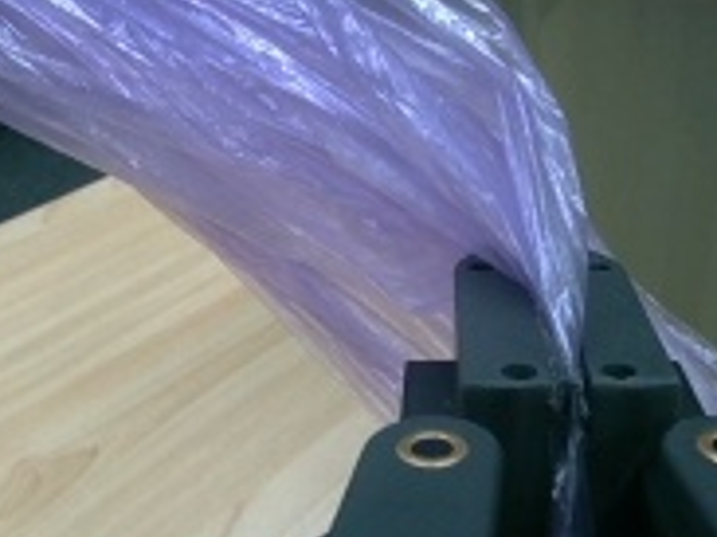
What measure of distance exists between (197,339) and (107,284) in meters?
0.066

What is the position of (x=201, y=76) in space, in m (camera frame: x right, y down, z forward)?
(-0.022, -0.027, 0.126)

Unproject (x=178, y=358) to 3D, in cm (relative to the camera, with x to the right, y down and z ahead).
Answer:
(-7.1, 3.7, 35.5)

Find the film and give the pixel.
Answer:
(284, 88)

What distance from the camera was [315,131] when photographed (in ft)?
0.396

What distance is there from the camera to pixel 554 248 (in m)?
0.100

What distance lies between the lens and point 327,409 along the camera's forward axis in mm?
320

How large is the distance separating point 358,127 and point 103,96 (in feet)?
0.127

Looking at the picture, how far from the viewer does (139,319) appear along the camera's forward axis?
380mm

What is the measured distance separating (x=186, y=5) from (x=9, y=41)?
1.08 inches

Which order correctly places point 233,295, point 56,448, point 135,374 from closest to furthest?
point 56,448
point 135,374
point 233,295

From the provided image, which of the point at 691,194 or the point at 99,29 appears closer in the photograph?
the point at 99,29

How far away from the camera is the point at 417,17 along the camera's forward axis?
0.405 ft

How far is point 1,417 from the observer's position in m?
0.338

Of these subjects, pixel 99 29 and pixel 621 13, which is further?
pixel 621 13

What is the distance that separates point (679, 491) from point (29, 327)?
0.359 metres

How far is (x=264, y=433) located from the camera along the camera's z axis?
314 millimetres

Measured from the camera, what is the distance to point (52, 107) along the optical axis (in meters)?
0.135
